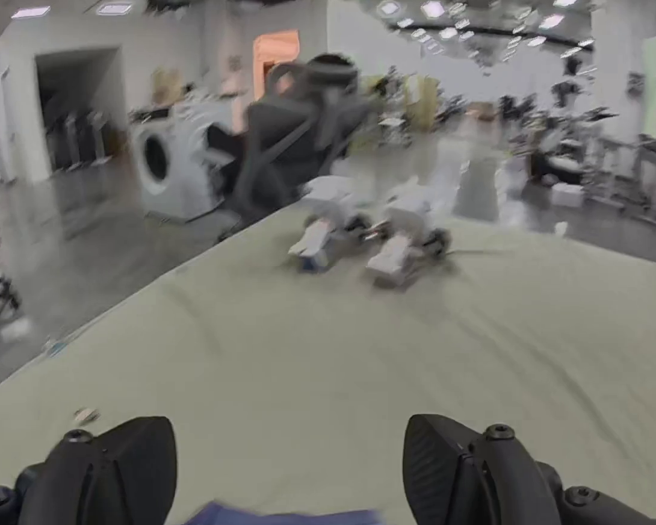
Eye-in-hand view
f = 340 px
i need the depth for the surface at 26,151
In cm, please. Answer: 420.4 cm.
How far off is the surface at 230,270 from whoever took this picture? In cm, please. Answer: 75.4 cm.
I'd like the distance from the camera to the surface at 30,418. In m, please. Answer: 0.333 m.
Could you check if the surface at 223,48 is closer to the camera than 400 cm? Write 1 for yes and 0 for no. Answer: 0
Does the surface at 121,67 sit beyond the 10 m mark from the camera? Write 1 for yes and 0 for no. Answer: 0
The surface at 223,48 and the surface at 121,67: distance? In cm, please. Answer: 223.3 cm.
